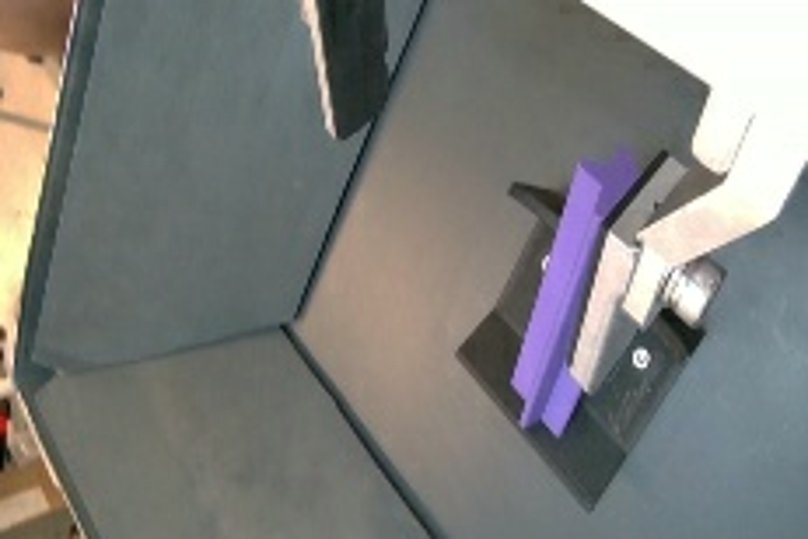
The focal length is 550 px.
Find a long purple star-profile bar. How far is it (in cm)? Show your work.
Position in the image: (543, 379)
Endpoints: (536, 422), (606, 162)
Apparent size = √((606 − 536)² + (422 − 162)²) = 269 px
Physical size ≈ 14.9 cm
Distance = focal length × physical size ÷ apparent size = 550 × 14.9 ÷ 269 = 30.5 cm
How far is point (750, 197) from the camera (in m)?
0.100
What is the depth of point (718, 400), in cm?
33.5
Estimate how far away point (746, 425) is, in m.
0.328
